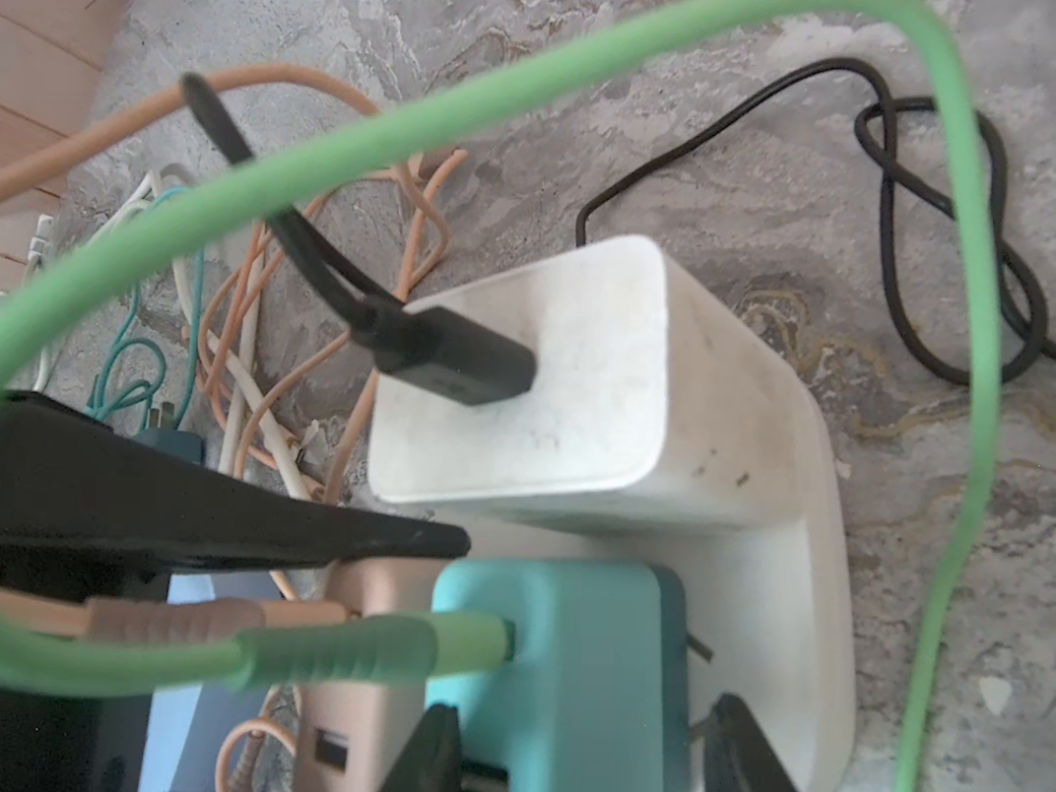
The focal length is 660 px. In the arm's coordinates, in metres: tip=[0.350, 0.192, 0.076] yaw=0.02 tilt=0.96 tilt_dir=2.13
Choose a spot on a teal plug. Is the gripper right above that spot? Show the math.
Teal plug: pixel (567, 766)
Spot straight below the gripper: (560, 739)
Error right in the image ≈ 0.003 m
Error up in the image ≈ -0.003 m
Image right, in the arm's axes = (cos(yaw), sin(yaw)) = (cos(0.02), sin(0.02)) = (1.000, 0.020)
Image up, in the arm's axes = (-sin(yaw), cos(yaw)) = (-0.020, 1.000)
Move = error right × image right + error up × image up = 0.003 × (1.000, 0.020) + (-0.003) × (-0.020, 1.000) = (0.003, -0.003) m
New position = tip + move = (0.350, 0.192) + (0.003, -0.003) = (0.353, 0.189) m
Distance to move = √(0.003² + (-0.003)²) = 0.004 m
Lined up (within 0.02 m)? 0.004 < 0.02, so yes
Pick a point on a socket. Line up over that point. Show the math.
Socket: pixel (819, 602)
Spot straight below the gripper: (560, 739)
Error right in the image ≈ 0.026 m
Error up in the image ≈ 0.016 m
Image right, in the arm's axes = (cos(yaw), sin(yaw)) = (cos(0.02), sin(0.02)) = (1.000, 0.020)
Image up, in the arm's axes = (-sin(yaw), cos(yaw)) = (-0.020, 1.000)
Move = error right × image right + error up × image up = 0.026 × (1.000, 0.020) + 0.016 × (-0.020, 1.000) = (0.026, 0.017) m
New position = tip + move = (0.350, 0.192) + (0.026, 0.017) = (0.376, 0.209) m
Distance to move = √(0.026² + 0.017²) = 0.031 m
Lined up to begin with (within 0.02 m)? 0.031 ≥ 0.02, so no
